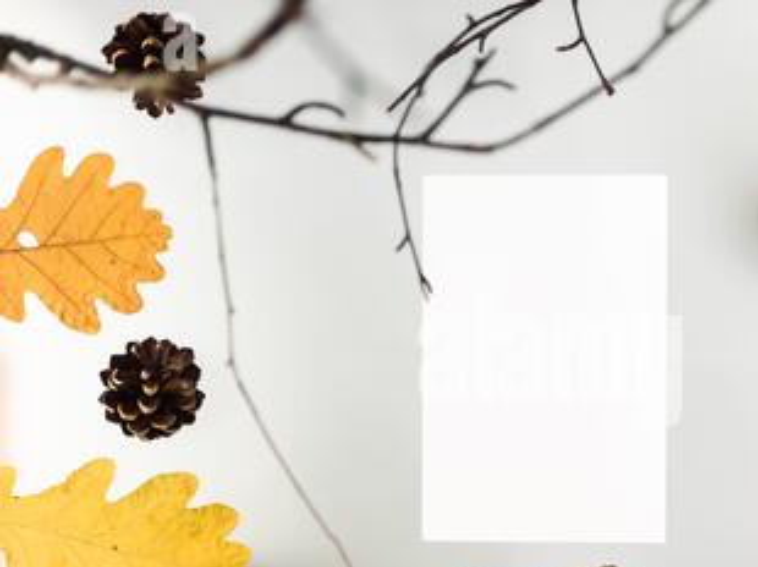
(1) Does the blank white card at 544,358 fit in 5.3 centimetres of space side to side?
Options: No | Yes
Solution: No
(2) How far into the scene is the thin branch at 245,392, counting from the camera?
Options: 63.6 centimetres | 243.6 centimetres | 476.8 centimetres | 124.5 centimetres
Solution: 63.6 centimetres
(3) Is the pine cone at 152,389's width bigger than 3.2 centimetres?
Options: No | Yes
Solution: Yes
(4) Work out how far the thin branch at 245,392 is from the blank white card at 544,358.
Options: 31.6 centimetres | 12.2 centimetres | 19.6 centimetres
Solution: 12.2 centimetres
